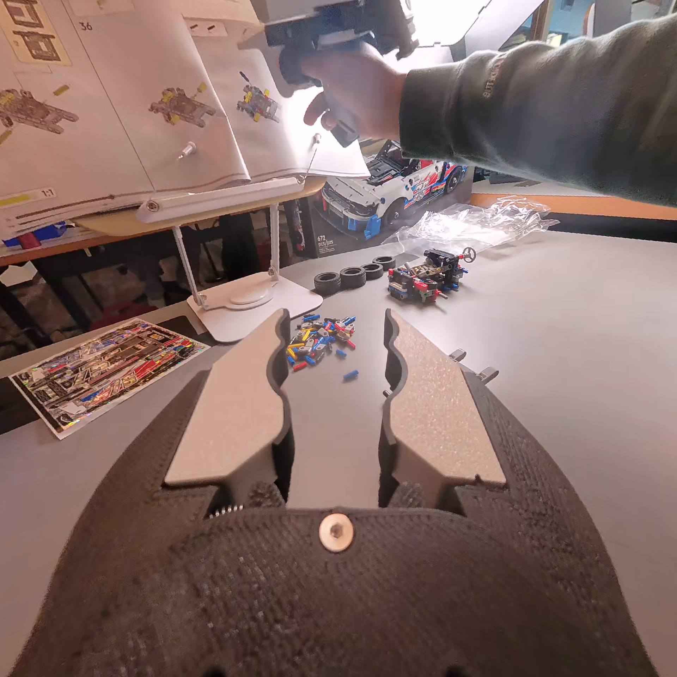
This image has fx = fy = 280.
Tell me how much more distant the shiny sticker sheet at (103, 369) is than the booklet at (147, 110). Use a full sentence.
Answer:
The range offset of the shiny sticker sheet at (103, 369) beyond the booklet at (147, 110) is 4.7 centimetres.
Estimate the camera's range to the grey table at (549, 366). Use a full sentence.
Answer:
Measured from the camera, the grey table at (549, 366) is 26.7 centimetres away.
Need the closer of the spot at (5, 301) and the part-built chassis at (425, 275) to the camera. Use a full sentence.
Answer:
Of the spot at (5, 301) and the part-built chassis at (425, 275), the lower depth value goes to the part-built chassis at (425, 275).
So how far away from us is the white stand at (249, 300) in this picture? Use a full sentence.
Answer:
The white stand at (249, 300) has a depth from the camera of 44.6 centimetres.
